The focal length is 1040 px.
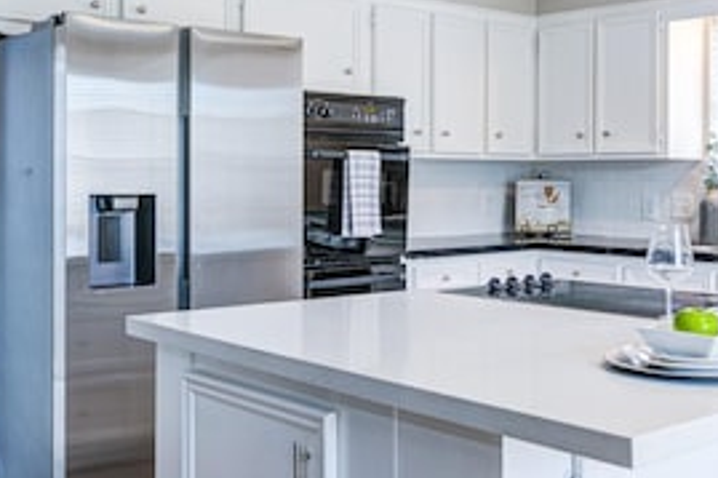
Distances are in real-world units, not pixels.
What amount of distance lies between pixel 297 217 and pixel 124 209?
2.22ft

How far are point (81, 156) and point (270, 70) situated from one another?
0.78m

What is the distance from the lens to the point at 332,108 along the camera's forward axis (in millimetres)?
4373

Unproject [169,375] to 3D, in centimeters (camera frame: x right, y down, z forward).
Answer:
(-42, 30, 243)

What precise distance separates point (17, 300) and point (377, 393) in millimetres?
2315

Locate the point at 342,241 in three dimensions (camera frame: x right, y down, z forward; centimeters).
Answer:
(-6, 0, 431)

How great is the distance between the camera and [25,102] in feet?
11.8

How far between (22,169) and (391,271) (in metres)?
1.58

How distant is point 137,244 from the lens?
3575 millimetres

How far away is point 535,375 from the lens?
69.1 inches

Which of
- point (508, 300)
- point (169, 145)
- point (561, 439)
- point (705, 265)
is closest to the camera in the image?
point (561, 439)

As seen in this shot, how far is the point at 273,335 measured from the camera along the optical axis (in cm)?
220

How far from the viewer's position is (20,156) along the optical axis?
3.64 meters

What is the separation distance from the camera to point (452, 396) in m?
1.60

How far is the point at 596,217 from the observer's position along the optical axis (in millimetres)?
5532

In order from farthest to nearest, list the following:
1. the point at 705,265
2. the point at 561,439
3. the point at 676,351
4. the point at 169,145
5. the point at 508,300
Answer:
the point at 705,265 > the point at 169,145 > the point at 508,300 > the point at 676,351 > the point at 561,439

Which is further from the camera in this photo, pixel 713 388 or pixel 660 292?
pixel 660 292

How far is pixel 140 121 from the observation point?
353cm

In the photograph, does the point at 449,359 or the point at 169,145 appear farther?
the point at 169,145

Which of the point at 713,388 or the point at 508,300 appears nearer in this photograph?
the point at 713,388

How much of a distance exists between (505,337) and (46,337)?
1.88m

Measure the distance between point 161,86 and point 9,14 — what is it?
0.66m

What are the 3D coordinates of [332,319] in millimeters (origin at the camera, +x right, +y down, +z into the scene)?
(-58, 180, 2437)
